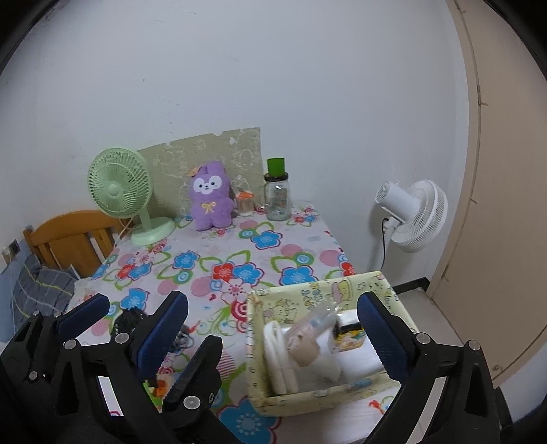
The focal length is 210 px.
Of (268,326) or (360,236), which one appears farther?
(360,236)

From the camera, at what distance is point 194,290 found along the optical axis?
41.3 centimetres

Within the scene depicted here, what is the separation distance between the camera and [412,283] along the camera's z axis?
1168 mm

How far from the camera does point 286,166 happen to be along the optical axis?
71.0 cm

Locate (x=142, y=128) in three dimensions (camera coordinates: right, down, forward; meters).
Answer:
(-0.455, -0.373, 0.569)

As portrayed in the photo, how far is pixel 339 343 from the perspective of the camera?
0.825ft

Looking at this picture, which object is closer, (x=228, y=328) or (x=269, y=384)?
(x=269, y=384)

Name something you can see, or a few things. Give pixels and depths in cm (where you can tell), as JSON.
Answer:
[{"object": "clear packet", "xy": [308, 335]}, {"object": "yellow cartoon-print fabric basket", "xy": [308, 297], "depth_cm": 28.0}, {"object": "tissue pack", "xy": [349, 338], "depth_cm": 24.5}]

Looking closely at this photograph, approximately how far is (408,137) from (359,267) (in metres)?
0.666

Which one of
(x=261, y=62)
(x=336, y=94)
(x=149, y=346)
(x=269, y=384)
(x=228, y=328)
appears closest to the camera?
(x=149, y=346)

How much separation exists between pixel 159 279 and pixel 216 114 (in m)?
0.529

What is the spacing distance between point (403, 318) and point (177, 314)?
0.248 metres

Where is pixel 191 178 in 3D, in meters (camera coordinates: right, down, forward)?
(-0.285, -0.198, 0.690)

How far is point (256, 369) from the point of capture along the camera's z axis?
18.0 cm

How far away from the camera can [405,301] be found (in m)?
1.139

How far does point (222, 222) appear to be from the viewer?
2.081 ft

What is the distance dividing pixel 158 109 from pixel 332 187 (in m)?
0.696

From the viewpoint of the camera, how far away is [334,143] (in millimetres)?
681
